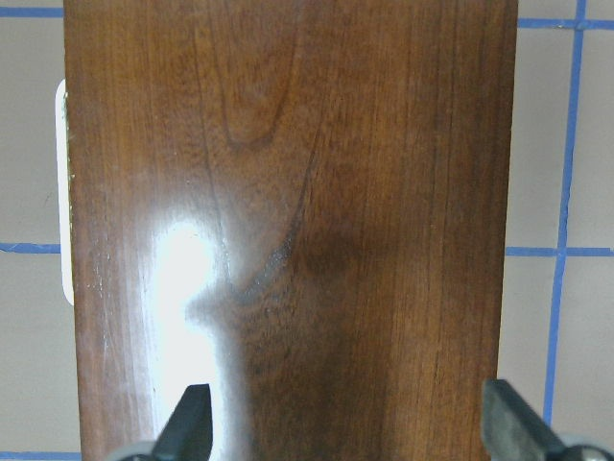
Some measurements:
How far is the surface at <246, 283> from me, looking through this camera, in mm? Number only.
267
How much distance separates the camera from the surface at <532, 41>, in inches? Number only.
18.3
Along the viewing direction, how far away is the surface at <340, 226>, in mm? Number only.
265
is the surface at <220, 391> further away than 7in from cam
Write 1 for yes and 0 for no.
1
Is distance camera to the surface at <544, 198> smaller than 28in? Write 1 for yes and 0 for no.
1
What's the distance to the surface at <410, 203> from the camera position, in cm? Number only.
26.5
